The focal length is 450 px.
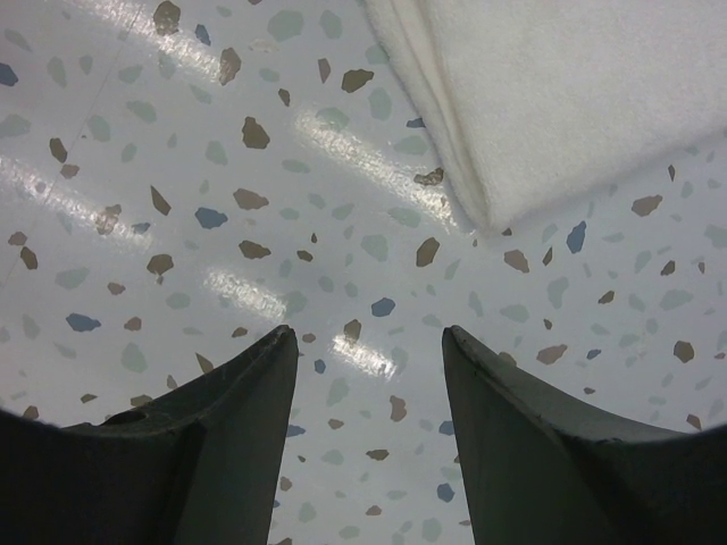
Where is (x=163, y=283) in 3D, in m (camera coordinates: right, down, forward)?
(-0.129, 0.002, 0.275)

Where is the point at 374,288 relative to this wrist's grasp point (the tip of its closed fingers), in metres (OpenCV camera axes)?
(0.003, -0.012, 0.141)

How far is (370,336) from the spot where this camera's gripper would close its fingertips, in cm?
14.7

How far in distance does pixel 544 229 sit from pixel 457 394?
0.663ft

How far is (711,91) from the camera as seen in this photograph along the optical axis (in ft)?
0.821

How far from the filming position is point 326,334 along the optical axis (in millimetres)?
292

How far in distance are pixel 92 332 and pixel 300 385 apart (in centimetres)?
13.3

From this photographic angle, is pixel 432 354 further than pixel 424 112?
Yes

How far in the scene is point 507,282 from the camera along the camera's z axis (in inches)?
11.78

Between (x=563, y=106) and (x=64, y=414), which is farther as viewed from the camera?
(x=64, y=414)

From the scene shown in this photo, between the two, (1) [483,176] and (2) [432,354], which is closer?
(1) [483,176]

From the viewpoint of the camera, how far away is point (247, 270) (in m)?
0.279

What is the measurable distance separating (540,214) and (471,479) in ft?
0.732

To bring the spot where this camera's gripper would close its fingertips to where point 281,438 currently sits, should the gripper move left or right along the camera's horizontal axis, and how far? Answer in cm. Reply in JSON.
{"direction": "left", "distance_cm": 2.4}

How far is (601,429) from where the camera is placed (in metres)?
0.065

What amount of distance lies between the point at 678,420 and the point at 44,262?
1.472 feet

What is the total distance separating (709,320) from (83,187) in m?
0.428

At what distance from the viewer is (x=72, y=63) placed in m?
0.248

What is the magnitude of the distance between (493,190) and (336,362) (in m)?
0.147

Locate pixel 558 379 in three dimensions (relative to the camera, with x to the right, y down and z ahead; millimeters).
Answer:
(132, 71, 316)

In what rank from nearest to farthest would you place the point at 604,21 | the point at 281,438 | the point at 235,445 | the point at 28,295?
the point at 235,445
the point at 281,438
the point at 604,21
the point at 28,295

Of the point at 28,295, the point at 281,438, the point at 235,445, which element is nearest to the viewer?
the point at 235,445

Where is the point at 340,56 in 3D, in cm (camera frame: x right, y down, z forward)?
(-1.9, -13.2, 26.3)

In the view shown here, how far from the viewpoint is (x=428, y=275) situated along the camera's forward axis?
0.292m

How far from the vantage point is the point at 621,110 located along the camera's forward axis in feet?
0.812

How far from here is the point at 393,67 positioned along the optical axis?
26.7 centimetres

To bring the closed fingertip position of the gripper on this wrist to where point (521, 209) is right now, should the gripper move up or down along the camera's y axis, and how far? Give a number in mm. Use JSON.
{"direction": "up", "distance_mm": 57}
